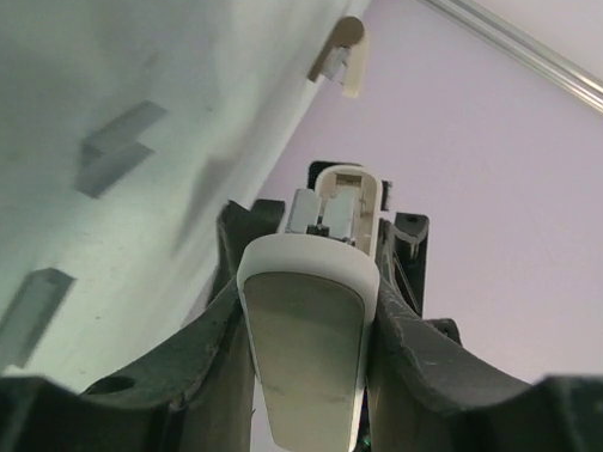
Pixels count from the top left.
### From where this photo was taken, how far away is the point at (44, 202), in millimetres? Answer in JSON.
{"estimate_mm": 102}

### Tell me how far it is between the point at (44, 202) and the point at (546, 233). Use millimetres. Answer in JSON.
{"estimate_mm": 801}

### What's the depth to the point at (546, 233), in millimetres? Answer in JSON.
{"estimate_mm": 779}

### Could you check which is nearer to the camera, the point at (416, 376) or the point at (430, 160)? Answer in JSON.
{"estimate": "point at (416, 376)"}

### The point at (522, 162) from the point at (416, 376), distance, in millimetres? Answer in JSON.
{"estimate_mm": 789}

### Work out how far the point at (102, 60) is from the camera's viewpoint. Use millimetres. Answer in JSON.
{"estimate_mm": 92}

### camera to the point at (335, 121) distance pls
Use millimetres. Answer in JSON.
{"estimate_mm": 762}

